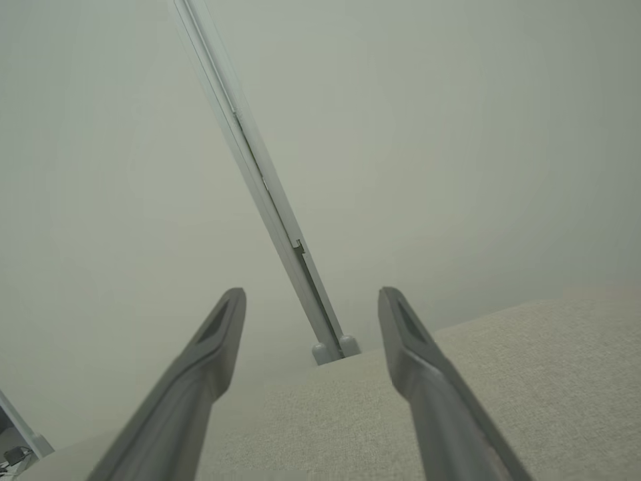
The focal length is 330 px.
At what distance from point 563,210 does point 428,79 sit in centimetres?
37.2

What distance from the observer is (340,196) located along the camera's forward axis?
701mm

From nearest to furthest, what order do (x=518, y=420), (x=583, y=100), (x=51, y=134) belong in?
(x=518, y=420), (x=583, y=100), (x=51, y=134)

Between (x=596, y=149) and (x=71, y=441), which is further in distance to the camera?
(x=71, y=441)

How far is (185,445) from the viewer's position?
60 mm

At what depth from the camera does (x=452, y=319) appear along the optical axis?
0.74m

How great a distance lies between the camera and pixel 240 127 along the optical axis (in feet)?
2.27

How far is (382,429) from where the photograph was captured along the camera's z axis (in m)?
0.30

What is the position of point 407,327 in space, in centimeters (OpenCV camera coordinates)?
(2.4, 2.4, 8.9)

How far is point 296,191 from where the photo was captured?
2.314 feet

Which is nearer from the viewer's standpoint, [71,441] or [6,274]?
[6,274]

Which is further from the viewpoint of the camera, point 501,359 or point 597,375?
point 501,359

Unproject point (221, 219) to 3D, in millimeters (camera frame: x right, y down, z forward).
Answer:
(-220, -46, 729)

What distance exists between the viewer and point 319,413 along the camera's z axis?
1.172ft

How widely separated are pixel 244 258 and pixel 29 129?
554 millimetres

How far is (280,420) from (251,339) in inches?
17.13

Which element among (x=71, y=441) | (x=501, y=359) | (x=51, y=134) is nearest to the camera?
(x=501, y=359)

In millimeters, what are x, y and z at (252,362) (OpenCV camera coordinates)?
(-171, 309, 806)

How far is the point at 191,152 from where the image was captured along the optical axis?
0.70m

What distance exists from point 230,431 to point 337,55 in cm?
65.1

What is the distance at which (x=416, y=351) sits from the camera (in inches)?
3.17

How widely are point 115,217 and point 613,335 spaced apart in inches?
34.61

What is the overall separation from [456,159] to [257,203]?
0.41m
